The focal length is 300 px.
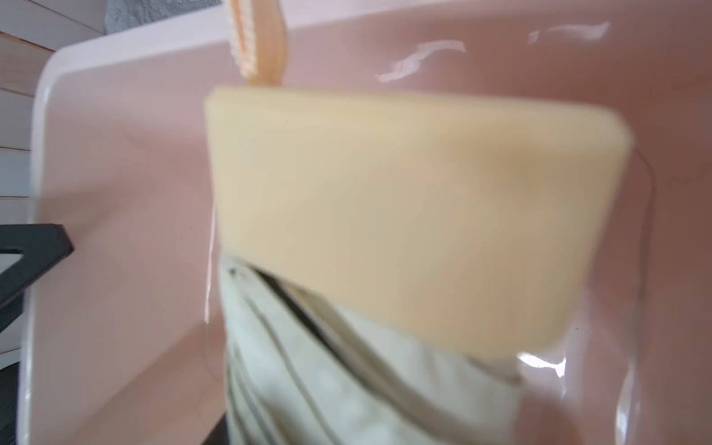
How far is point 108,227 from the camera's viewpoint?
18.4cm

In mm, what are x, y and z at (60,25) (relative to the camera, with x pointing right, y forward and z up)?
(-413, 400, 258)

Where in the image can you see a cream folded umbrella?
(379,218)

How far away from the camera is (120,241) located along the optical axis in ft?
0.63

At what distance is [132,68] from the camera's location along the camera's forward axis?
0.467 ft

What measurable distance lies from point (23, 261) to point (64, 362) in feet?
0.24

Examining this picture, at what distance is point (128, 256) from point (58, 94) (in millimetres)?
94

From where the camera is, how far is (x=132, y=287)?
7.98 inches

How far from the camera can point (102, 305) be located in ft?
0.63

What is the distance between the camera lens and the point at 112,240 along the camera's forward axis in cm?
18.8

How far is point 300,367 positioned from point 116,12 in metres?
0.51

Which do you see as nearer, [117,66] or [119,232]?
[117,66]

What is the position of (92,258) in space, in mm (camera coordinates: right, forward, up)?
(-159, 181, -20)

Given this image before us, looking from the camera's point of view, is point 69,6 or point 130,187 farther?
point 69,6

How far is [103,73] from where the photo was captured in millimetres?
147

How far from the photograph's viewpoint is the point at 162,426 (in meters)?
0.22

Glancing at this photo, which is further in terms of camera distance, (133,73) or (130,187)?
(130,187)
